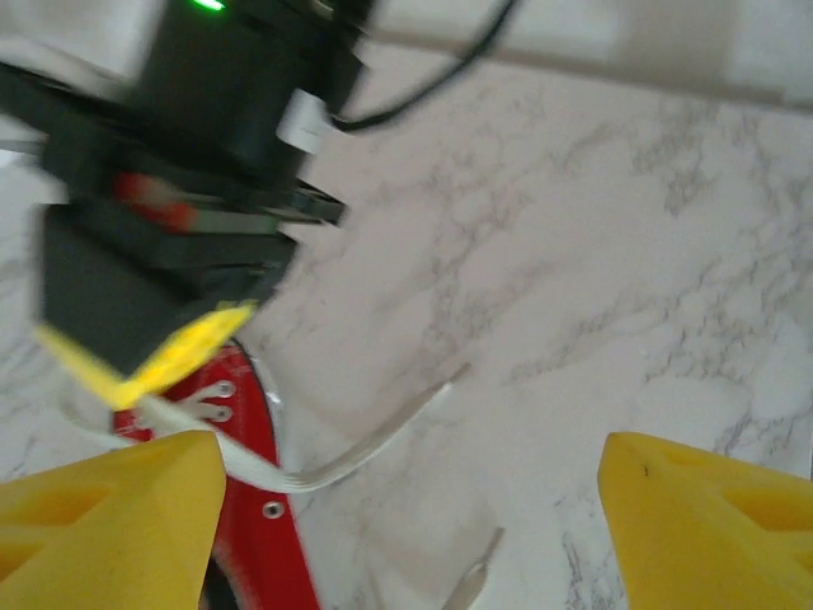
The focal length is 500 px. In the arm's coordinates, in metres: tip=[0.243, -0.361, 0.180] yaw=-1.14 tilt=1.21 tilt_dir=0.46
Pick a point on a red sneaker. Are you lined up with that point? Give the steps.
Red sneaker: pixel (258, 568)
Going straight down, the gripper lands at: (442, 607)
Offset right in the picture ≈ -0.070 m
Offset up in the picture ≈ 0.004 m
Picture right, in the arm's axes = (cos(yaw), sin(yaw)) = (cos(-1.14), sin(-1.14)) = (0.418, -0.909)
Picture up, in the arm's axes = (-sin(yaw), cos(yaw)) = (0.909, 0.418)
Move = offset right × picture right + offset up × picture up = -0.070 × (0.418, -0.909) + 0.004 × (0.909, 0.418) = (-0.026, 0.065) m
Goal = tip + move = (0.243, -0.361) + (-0.026, 0.065) = (0.217, -0.296) m
Distance to move = √((-0.026)² + 0.065²) = 0.070 m
Lined up (within 0.02 m)? 0.070 ≥ 0.02, so no
